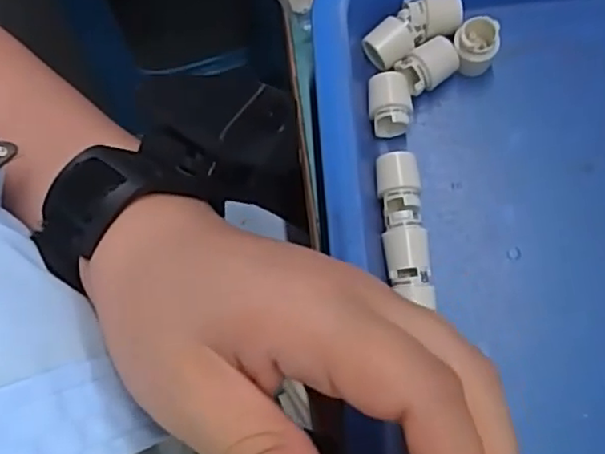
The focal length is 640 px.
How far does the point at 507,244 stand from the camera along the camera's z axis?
0.301 metres

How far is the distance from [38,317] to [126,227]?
3.6 centimetres

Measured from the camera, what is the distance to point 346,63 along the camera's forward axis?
1.021ft

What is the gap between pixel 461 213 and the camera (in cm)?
30.8

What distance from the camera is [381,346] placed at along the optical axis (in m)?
0.147

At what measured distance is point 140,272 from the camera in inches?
7.12

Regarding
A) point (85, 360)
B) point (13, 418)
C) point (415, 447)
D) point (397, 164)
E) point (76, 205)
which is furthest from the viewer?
point (397, 164)

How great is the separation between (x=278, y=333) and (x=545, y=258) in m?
0.188

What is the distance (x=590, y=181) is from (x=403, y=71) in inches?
4.13

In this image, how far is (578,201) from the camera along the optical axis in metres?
0.305

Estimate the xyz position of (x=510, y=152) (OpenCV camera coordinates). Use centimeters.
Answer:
(10.3, -3.7, 31.3)

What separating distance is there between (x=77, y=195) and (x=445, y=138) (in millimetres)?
183

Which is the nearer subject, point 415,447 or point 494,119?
point 415,447

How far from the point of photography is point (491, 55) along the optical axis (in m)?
0.306

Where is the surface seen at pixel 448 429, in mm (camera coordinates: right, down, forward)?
(32, 44, 140)

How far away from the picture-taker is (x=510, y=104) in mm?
319

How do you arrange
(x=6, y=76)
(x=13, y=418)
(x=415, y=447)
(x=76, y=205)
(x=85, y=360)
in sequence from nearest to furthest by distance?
(x=415, y=447)
(x=13, y=418)
(x=85, y=360)
(x=76, y=205)
(x=6, y=76)

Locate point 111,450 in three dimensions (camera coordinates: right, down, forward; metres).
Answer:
(-0.052, 0.061, 0.177)

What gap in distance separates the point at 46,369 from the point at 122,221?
1.92 inches

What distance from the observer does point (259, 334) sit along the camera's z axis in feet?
0.512

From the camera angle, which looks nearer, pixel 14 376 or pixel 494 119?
pixel 14 376

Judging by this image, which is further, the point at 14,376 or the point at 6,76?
the point at 6,76

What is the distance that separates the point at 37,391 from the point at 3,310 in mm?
24
